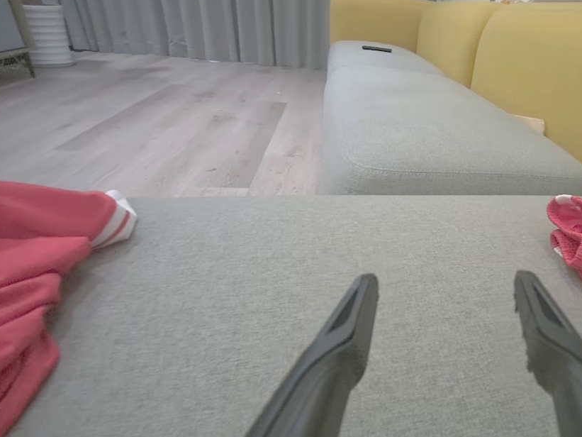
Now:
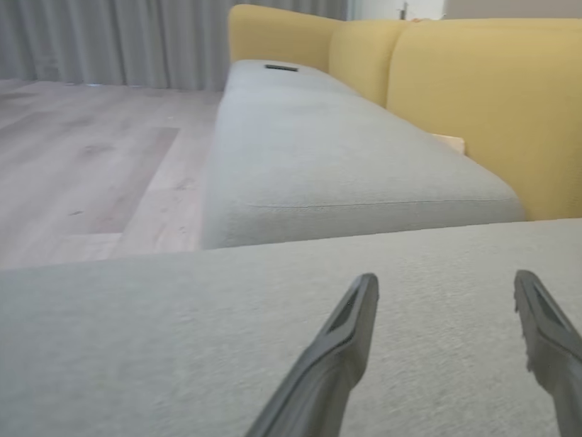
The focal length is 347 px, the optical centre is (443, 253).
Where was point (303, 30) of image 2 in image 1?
[396, 11]
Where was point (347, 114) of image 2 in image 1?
[437, 94]
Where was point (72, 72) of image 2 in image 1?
[197, 49]
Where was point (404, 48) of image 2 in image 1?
[493, 31]
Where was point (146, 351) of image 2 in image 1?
[333, 243]
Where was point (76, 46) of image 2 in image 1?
[201, 26]
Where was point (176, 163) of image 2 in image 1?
[285, 133]
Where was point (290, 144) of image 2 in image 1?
[393, 119]
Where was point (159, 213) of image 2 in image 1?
[274, 175]
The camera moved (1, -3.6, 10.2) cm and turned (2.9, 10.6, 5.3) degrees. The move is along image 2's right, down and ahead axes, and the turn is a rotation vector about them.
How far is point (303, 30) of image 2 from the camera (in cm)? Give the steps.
Match in image 1: (396, 11)
Lens distortion: small
Corrected for the turn = (396, 11) rotated by (-2.9, -10.6, -5.3) degrees = (309, 34)
Shift in x = 309 - 303 = 6 px, too small to triangulate
Depth by eye ~ 227.3 cm
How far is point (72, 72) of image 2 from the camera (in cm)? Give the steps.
Match in image 1: (197, 49)
Lens distortion: too large to triangulate
Depth by eye ~ 244.5 cm
